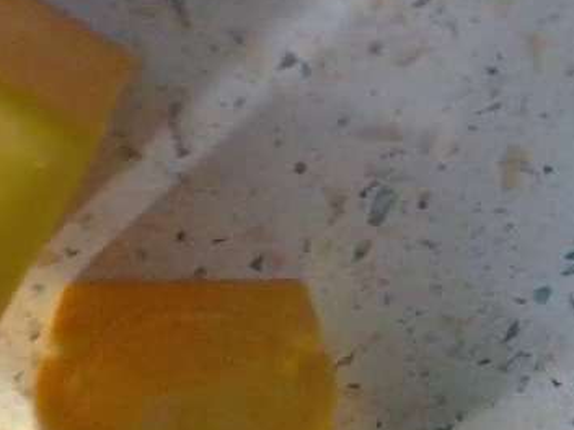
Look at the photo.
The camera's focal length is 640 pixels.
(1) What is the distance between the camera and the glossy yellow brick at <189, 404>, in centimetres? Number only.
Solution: 6.4
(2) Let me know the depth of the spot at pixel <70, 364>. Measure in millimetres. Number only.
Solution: 67
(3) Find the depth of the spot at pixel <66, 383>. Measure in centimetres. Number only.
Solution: 6.6
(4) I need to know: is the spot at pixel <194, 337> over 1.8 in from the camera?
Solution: yes
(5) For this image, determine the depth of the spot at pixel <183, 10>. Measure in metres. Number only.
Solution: 0.069
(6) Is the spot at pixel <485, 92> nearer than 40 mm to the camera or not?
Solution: no
